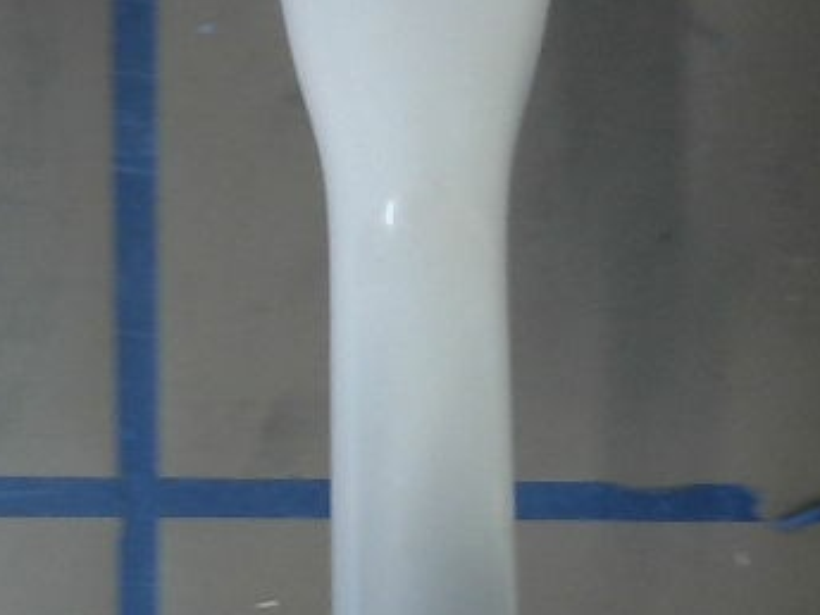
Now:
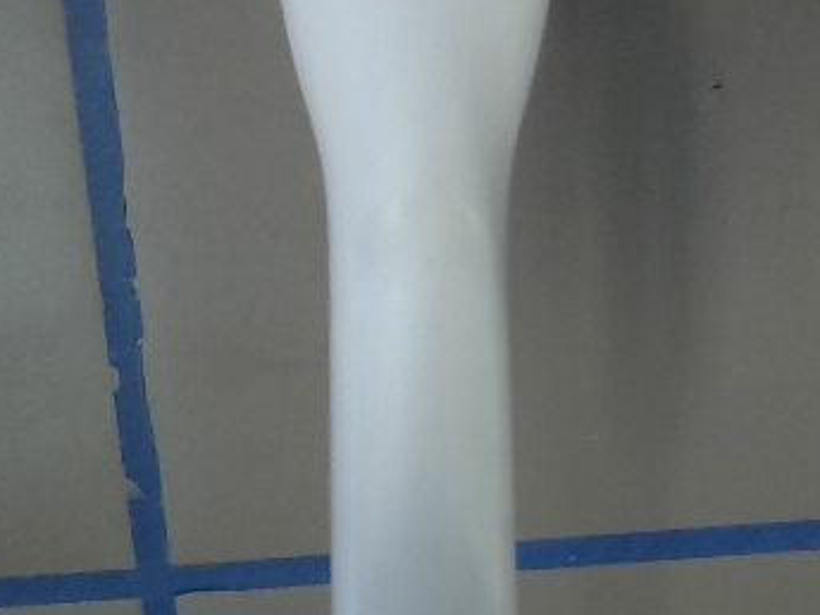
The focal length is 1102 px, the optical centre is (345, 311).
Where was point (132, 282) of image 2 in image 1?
out of view
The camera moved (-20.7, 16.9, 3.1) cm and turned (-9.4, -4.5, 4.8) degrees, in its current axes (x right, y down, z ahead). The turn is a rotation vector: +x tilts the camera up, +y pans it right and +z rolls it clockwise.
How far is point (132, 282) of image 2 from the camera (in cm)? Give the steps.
Match in image 1: out of view, so can't triangulate
Depth by eye ≈ 28.4 cm
